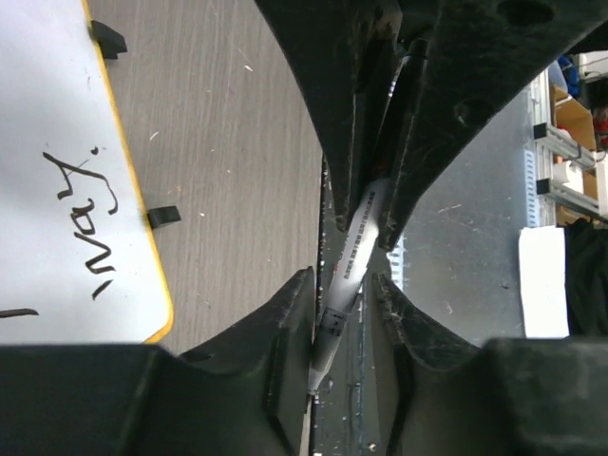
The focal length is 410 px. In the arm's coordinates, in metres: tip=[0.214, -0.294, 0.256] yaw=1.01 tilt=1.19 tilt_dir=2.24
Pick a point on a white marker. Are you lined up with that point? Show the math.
White marker: at (363, 232)
Spot straight below the gripper: (340, 279)
Gap right in the picture: about -0.005 m (as if seen from straight overhead; perspective puts the point's pixel right of the landing spot)
Gap up in the picture: about 0.015 m
Picture right, in the arm's axes = (cos(yaw), sin(yaw)) = (cos(1.01), sin(1.01)) = (0.532, 0.847)
Picture up, in the arm's axes = (-sin(yaw), cos(yaw)) = (-0.847, 0.532)
Move = gap right * picture right + gap up * picture up = -0.005 * (0.532, 0.847) + 0.015 * (-0.847, 0.532) = (-0.015, 0.004) m
Goal = tip + move = (0.214, -0.294) + (-0.015, 0.004) = (0.199, -0.290) m
Length of the move = sqrt((-0.015)^2 + 0.004^2) = 0.016 m
Lined up (within 0.02 m)? 0.016 < 0.02, so yes
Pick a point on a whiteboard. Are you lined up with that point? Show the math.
Whiteboard: at (44, 194)
Spot straight below the gripper: (340, 279)
Gap right in the picture: about -0.087 m
Gap up in the picture: about 0.047 m
Picture right, in the arm's axes = (cos(yaw), sin(yaw)) = (cos(1.01), sin(1.01)) = (0.532, 0.847)
Picture up, in the arm's axes = (-sin(yaw), cos(yaw)) = (-0.847, 0.532)
Move = gap right * picture right + gap up * picture up = -0.087 * (0.532, 0.847) + 0.047 * (-0.847, 0.532) = (-0.086, -0.049) m
Goal = tip + move = (0.214, -0.294) + (-0.086, -0.049) = (0.128, -0.343) m
Length of the move = sqrt((-0.086)^2 + (-0.049)^2) = 0.099 m
Lined up (within 0.02 m)? 0.099 >= 0.02, so no
